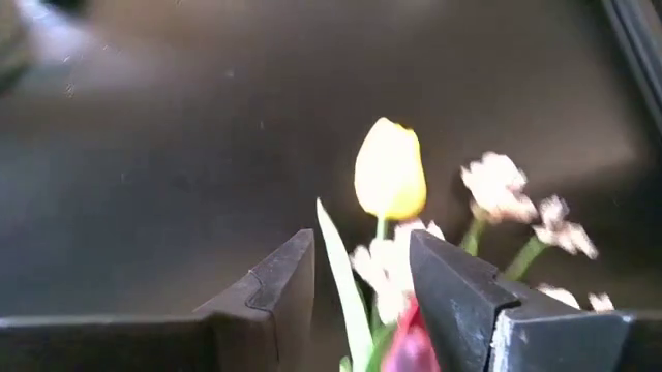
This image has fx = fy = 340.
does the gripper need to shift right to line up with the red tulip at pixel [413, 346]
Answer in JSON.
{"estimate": true}

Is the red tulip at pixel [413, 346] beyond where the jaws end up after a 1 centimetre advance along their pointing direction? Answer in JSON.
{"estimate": true}

